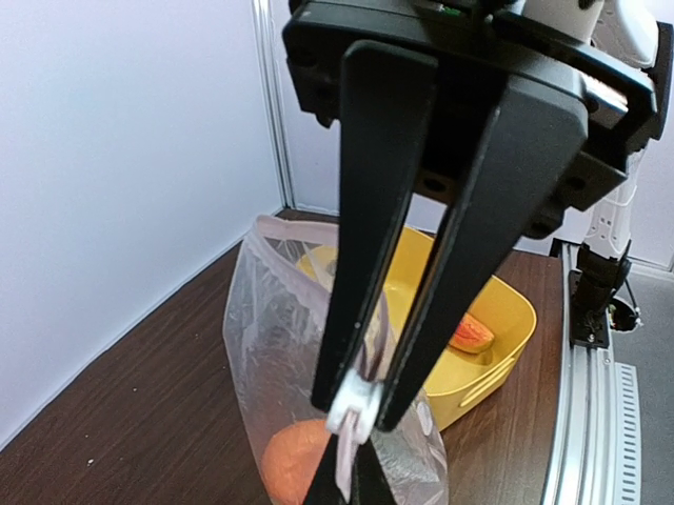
- What distance is pixel <93, 233> from the camera at in cm?
= 51.0
- Tell me the distance from the viewpoint to pixel <632, 409>. In cm, please.
= 34.7
- What is the distance between pixel <612, 95> and pixel <556, 169>, measured point to point in cm?
= 3.6
- So which is further, pixel <612, 95> or pixel <407, 236>?
= pixel <407, 236>
- Is pixel <589, 167> in front of pixel <556, 169>, as seen from the camera?
= no
- How far is pixel <460, 32> from where the picture was taken in cm?
= 6.4
